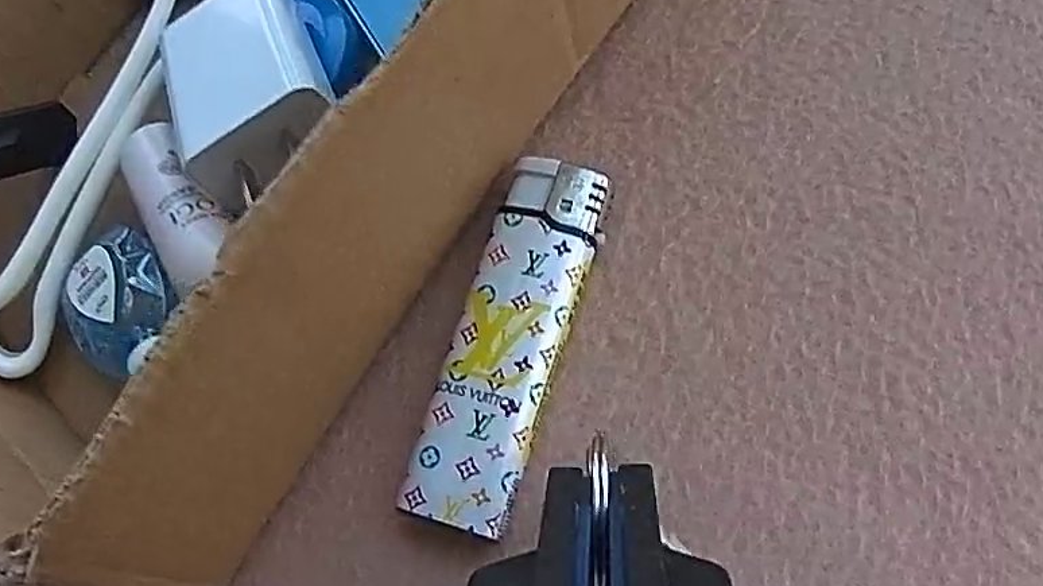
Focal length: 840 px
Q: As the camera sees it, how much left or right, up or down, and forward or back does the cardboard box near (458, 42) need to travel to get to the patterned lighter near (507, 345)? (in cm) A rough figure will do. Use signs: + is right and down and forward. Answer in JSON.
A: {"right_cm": 1, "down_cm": 6, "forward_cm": 2}
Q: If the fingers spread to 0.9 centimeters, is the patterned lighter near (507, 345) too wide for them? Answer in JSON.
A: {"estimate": true}
